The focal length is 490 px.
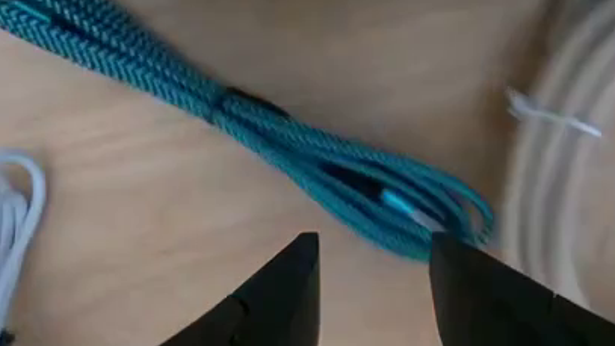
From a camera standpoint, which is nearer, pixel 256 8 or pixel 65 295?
pixel 256 8

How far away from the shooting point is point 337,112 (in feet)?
0.49

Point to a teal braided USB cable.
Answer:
(218, 98)

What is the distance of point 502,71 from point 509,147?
2.4 centimetres

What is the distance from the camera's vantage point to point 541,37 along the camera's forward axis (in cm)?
14.0

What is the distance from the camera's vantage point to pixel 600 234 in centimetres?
15.5

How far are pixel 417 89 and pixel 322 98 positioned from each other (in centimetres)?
2.9

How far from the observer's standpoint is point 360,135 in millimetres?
152

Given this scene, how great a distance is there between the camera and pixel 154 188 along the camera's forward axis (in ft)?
0.53

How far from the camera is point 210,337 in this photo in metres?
0.06

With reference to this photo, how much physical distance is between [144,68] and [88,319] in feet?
0.31

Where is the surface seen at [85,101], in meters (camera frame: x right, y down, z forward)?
(-0.070, -0.022, 0.155)

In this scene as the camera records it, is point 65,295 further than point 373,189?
Yes

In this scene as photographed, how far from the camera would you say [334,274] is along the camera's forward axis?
167mm

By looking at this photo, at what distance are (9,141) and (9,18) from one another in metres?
0.04

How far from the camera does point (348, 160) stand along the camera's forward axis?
145mm

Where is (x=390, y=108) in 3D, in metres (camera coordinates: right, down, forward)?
(0.026, -0.020, 0.149)
